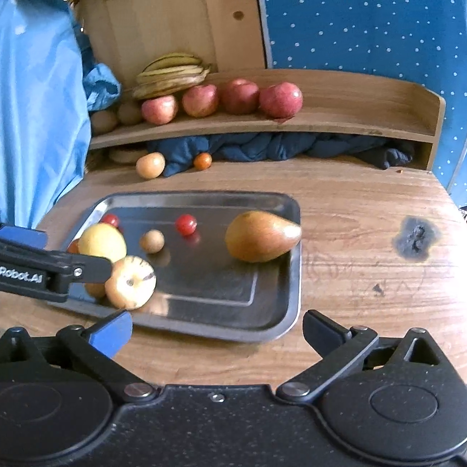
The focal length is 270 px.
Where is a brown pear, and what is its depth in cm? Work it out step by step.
Location: (259, 235)
Opposite edges: (226, 229), (294, 246)
Apparent span = sqrt((294 - 226)^2 + (246 - 229)^2) = 70 px
Real span ≈ 7.0 cm
Depth = focal length * real span / apparent span = 270 * 7.0 / 70 = 27.0 cm
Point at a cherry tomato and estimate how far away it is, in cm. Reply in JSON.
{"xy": [185, 224], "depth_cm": 31.4}
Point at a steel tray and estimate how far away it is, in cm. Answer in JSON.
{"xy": [209, 294], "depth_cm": 26.1}
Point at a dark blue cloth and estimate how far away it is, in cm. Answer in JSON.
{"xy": [384, 153], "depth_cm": 35.5}
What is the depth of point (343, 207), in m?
0.316
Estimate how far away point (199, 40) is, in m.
0.384
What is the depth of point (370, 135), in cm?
35.3
